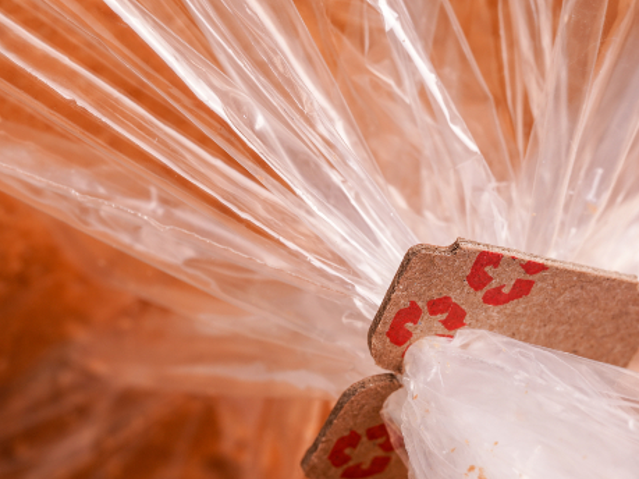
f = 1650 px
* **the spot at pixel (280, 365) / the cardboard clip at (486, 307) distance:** 0.9 inches.
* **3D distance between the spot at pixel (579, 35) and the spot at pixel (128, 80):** 1.3 inches.
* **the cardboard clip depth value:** 4.4 inches.
